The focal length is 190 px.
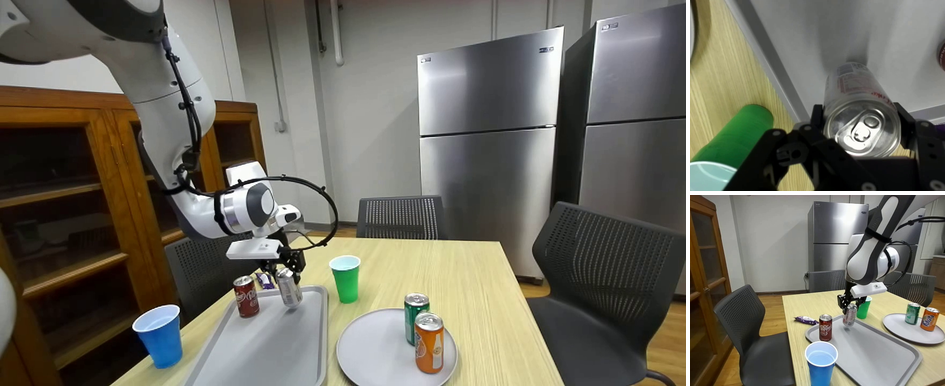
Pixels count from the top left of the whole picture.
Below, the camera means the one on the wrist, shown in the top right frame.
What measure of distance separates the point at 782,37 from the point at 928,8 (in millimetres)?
166

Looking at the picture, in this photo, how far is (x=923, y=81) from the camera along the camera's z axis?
252mm

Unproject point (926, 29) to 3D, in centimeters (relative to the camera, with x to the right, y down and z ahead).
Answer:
(12.4, -7.5, 21.7)

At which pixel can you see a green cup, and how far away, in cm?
[736, 135], 23.0 cm

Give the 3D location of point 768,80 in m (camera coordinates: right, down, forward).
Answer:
(-0.068, -0.021, 0.272)

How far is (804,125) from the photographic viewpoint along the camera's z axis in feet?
0.41

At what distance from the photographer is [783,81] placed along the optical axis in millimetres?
257

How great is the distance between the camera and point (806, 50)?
0.24 metres

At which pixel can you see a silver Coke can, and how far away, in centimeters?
[857, 82], 15.6 centimeters

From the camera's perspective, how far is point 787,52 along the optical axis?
244 mm

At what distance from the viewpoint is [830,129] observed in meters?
0.14

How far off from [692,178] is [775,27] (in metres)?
0.20

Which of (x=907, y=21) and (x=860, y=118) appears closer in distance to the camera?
(x=860, y=118)

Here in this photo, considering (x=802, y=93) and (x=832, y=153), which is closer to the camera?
(x=832, y=153)

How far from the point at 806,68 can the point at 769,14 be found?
0.08 metres

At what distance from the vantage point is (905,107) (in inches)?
10.89

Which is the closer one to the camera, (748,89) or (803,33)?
(803,33)

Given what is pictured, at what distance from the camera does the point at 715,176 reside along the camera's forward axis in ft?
0.83

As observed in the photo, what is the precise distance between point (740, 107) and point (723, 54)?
8.5 cm
